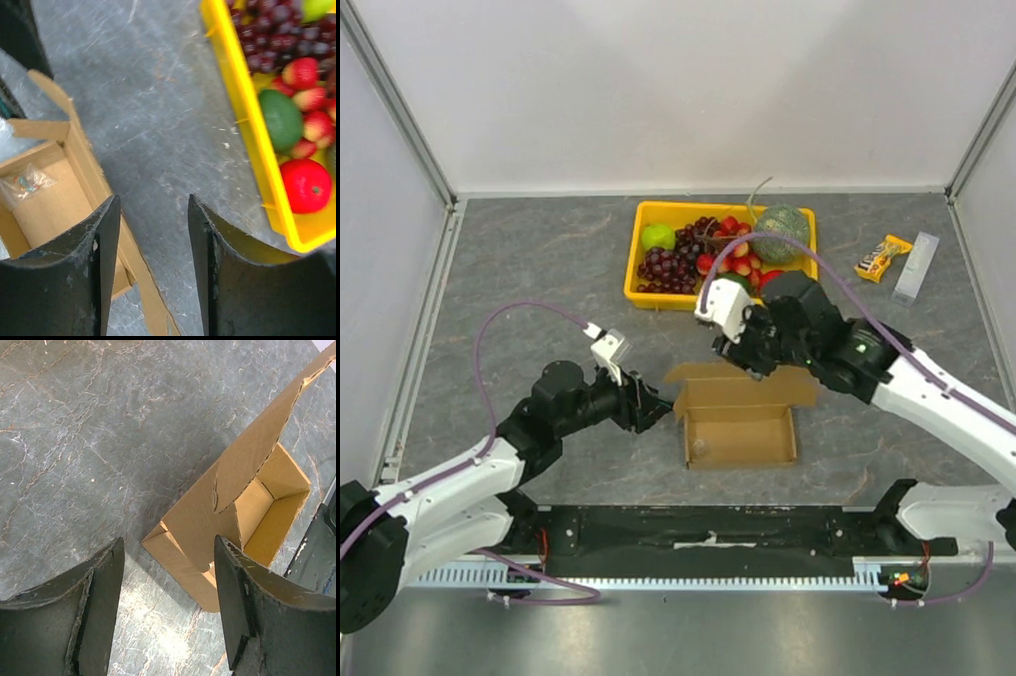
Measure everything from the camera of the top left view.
In the pointing direction, the distance still to close between the jaws and the box at (40, 210) is 0.090 m.
The off-center distance of the box at (40, 210) from the gripper centerline is 0.137 m left.
